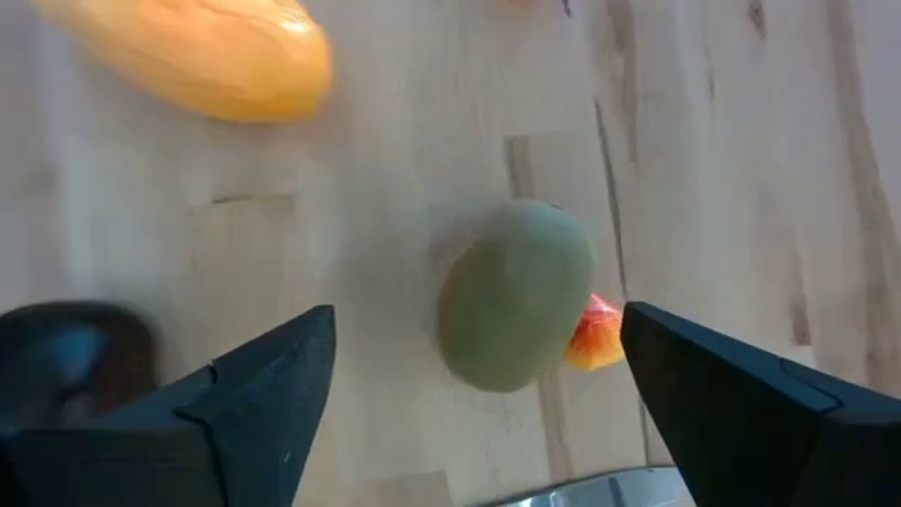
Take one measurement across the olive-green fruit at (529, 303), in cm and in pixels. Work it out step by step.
Actual size ≈ 4.8 cm
Edges: (451, 268), (576, 325)
Apparent size = √((576 - 451)² + (325 - 268)²) = 137 px
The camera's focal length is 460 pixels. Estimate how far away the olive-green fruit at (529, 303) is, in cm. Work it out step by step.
Distance = focal length · actual size / apparent size = 460 · 4.8 / 137 = 16.1 cm
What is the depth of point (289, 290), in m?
0.185
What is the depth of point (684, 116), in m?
0.205
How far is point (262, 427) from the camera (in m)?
0.072
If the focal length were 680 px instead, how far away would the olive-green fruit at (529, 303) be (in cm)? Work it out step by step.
Distance = focal length · actual size / apparent size = 680 · 4.8 / 137 = 23.8 cm
